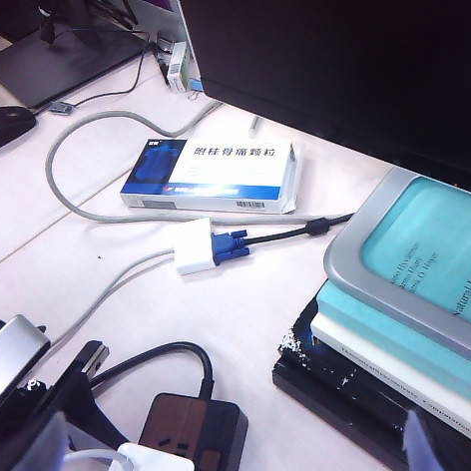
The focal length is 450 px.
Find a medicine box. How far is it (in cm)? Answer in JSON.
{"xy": [212, 177], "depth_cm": 52.5}
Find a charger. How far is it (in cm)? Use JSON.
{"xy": [158, 463], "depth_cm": 25.5}
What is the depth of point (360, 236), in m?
0.34
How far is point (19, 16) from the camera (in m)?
0.91
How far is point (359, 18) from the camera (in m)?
0.22
